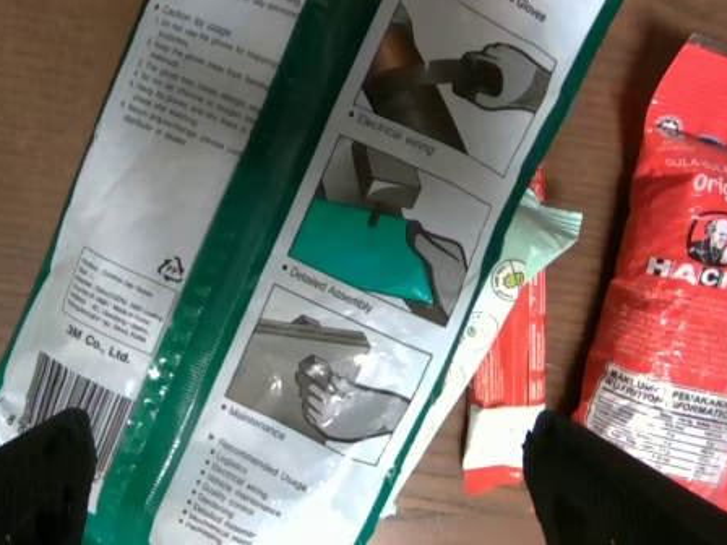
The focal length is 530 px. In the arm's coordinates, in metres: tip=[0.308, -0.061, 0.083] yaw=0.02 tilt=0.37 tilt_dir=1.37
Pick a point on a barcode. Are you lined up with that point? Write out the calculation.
Barcode: at (68, 391)
Where the gripper would land: (285, 354)
Error right in the picture ≈ -0.066 m
Error up in the picture ≈ -0.015 m
Picture right, in the arm's axes = (cos(yaw), sin(yaw)) = (cos(0.02), sin(0.02)) = (1.000, 0.020)
Picture up, in the arm's axes = (-sin(yaw), cos(yaw)) = (-0.020, 1.000)
Move = error right × picture right + error up × picture up = -0.066 × (1.000, 0.020) + (-0.015) × (-0.020, 1.000) = (-0.066, -0.016) m
Goal = tip + move = (0.308, -0.061) + (-0.066, -0.016) = (0.242, -0.077) m
Length of the move = √((-0.066)² + (-0.016)²) = 0.068 m
Lined up (within 0.02 m)? 0.068 ≥ 0.02, so no
